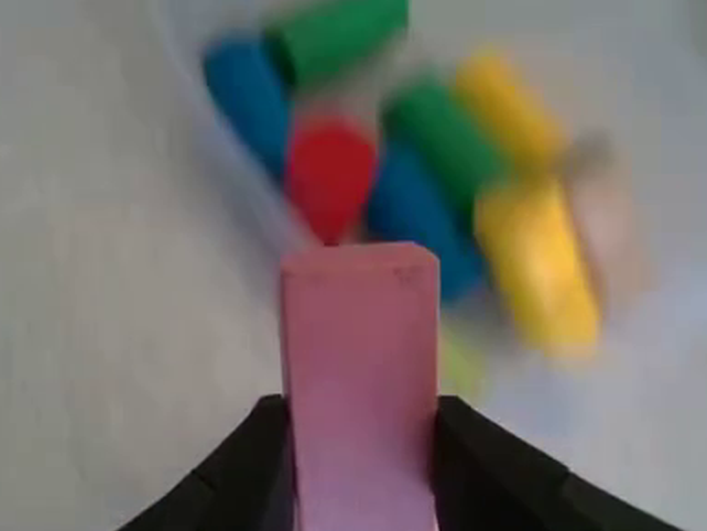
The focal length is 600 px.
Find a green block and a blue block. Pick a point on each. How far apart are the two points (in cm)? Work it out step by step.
Green block: at (425, 116), depth ≈ 23.2 cm
Blue block: at (246, 88), depth ≈ 22.9 cm
Difference in the image plane ≈ 7.0 cm
Depth difference = 23.2 - 22.9 = 0.3 cm
Straight-line distance = √(difference in the image plane² + depth difference²) = √(7.0² + 0.3²) = 7.0 cm
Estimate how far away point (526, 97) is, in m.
0.24
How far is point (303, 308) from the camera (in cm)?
9.4
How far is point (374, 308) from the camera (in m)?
0.09
